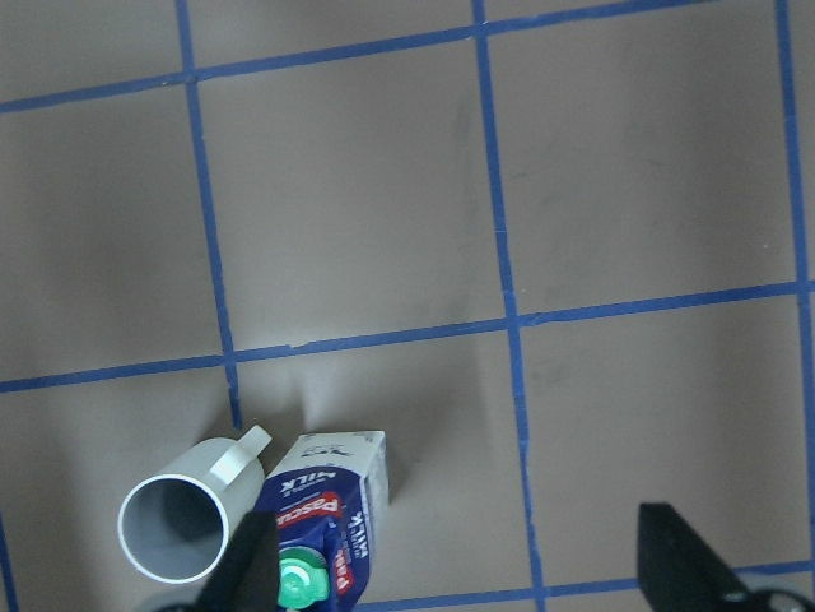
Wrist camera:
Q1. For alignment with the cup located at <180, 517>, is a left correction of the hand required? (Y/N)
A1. Y

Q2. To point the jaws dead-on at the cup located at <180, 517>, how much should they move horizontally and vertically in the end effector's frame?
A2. 20.3 cm left; 14.6 cm down

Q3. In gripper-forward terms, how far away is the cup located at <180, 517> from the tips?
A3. 31.5 cm

